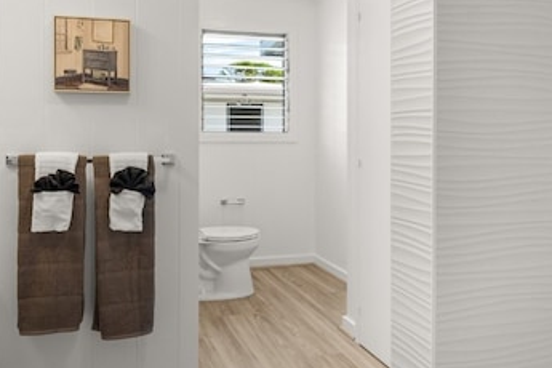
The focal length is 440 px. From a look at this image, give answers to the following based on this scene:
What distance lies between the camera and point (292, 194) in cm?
432

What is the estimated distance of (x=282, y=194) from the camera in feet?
14.0

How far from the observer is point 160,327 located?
2037 millimetres

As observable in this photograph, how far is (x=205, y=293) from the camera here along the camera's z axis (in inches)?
135

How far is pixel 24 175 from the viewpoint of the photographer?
1.64 meters

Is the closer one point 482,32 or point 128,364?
point 482,32

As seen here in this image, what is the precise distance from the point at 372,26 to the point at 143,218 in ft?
5.61

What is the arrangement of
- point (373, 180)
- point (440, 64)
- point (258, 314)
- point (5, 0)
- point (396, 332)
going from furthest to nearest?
point (258, 314), point (373, 180), point (5, 0), point (396, 332), point (440, 64)

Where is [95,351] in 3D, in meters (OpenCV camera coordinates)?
(-0.80, 0.72, 1.93)

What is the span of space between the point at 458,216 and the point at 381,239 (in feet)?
5.81

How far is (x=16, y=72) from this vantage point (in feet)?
5.42

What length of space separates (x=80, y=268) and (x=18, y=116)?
2.26 ft

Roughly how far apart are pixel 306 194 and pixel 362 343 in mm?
1741

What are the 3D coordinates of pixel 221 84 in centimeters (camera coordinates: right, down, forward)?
(-51, -93, 394)

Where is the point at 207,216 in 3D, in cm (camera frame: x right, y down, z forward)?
(-63, 28, 394)

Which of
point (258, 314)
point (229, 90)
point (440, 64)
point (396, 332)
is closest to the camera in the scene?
point (440, 64)

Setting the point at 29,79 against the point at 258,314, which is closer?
the point at 29,79

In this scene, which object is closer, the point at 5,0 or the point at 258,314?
the point at 5,0

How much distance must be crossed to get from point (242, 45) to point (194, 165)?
2.34m

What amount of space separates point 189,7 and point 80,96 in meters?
0.64

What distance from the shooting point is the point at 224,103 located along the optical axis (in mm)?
3988

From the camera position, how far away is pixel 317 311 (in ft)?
11.0

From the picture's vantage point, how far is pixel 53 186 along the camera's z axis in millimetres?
1644
